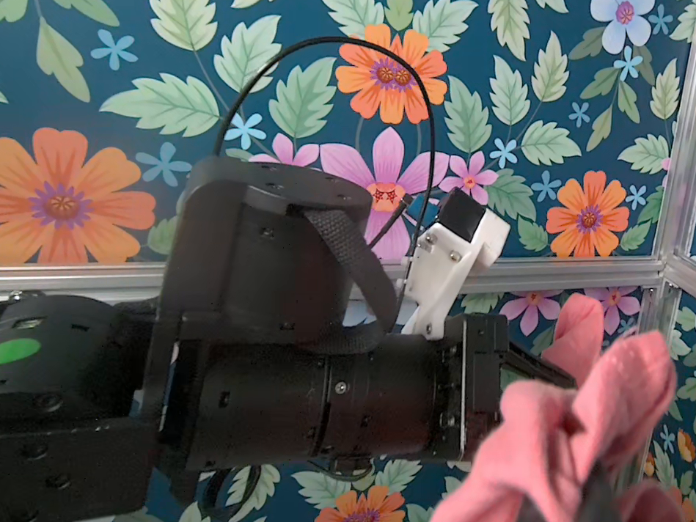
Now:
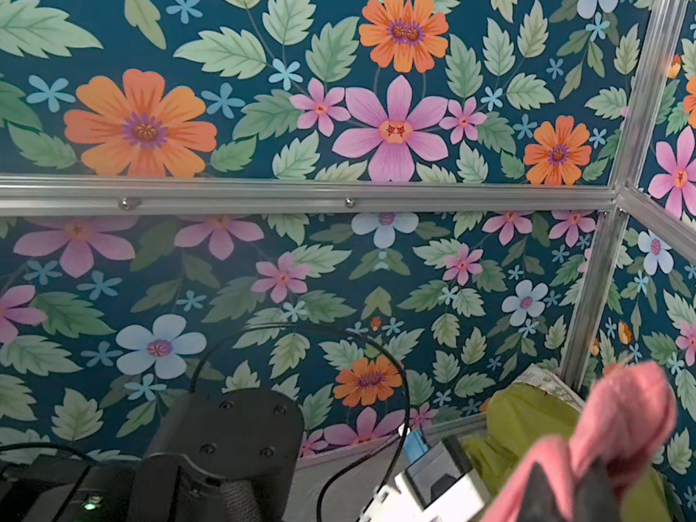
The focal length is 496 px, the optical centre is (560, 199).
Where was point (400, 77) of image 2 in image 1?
[389, 129]
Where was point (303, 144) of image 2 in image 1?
hidden
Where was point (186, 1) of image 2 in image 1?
[117, 43]
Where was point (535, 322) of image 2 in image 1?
hidden
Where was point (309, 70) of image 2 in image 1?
[273, 123]
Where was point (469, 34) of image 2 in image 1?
[472, 75]
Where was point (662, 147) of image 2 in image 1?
out of view
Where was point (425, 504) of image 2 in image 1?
out of view
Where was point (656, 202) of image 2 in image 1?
out of view
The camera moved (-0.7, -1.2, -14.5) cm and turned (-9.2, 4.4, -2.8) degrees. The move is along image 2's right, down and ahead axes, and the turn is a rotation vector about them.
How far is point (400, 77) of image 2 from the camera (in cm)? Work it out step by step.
Match in image 1: (389, 129)
Lens distortion: small
Without the rotation = (389, 129) rotated by (9.2, -4.4, 2.8) degrees = (343, 32)
Parallax in x = 343 - 400 = -57 px
Pixels from centre = 343 - 560 = -217 px
Depth = (focal length * move right - pixels from centre * move ahead) / parallax = (496 * (-0.7) - (-217) * (-14.5)) / (-57) = (-347.2 - 3146.5) / (-57) = -3493.7 / (-57) = 61.3 cm
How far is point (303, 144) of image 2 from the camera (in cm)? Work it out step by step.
Match in image 1: hidden, so can't triangulate
Depth ≈ 59.2 cm
